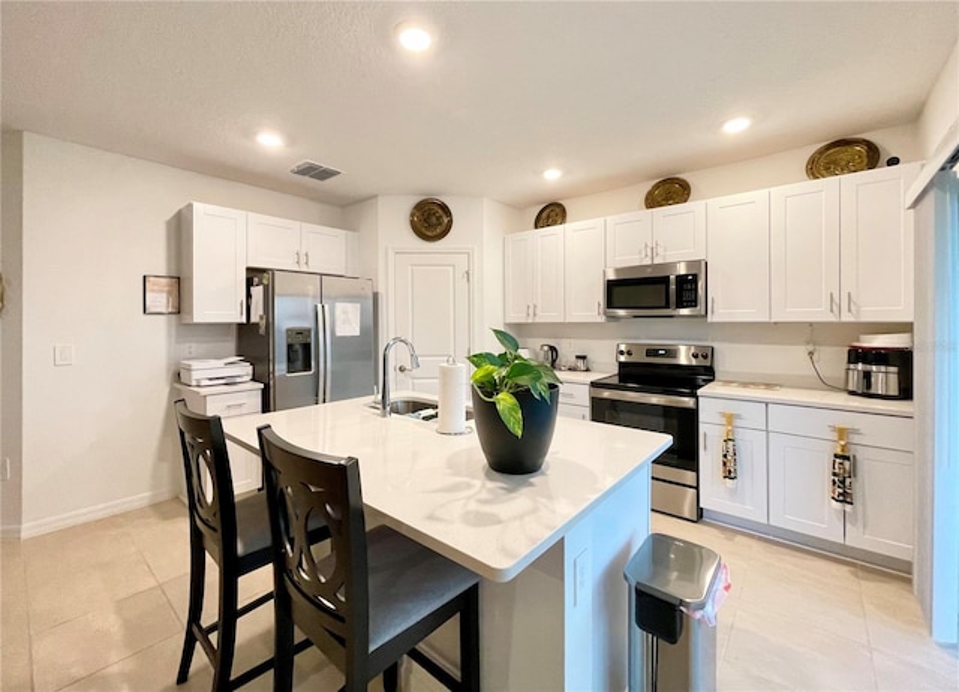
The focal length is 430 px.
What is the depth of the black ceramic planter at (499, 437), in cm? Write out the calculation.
Endpoints: (523, 389), (523, 475)
Actual size ≈ 25.3 cm
Size in the image = 475 − 389 = 86 px
Depth = focal length × actual size / size in the image = 430 × 25.3 / 86 = 126.5 cm
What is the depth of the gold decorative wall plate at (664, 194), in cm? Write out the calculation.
Endpoints: (644, 196), (691, 187)
Actual size ≈ 38.2 cm
Size in the image = √((691 − 644)² + (196 − 187)²) = 48 px
Depth = focal length × actual size / size in the image = 430 × 38.2 / 48 = 342.2 cm
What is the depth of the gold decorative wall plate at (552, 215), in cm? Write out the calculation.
Endpoints: (534, 217), (567, 217)
Actual size ≈ 31.6 cm
Size in the image = 567 − 534 = 33 px
Depth = focal length × actual size / size in the image = 430 × 31.6 / 33 = 411.8 cm
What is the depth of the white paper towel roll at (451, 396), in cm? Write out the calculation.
Endpoints: (452, 358), (449, 434)
Actual size ≈ 31.0 cm
Size in the image = √((452 − 449)² + (434 − 358)²) = 76 px
Depth = focal length × actual size / size in the image = 430 × 31.0 / 76 = 175.4 cm
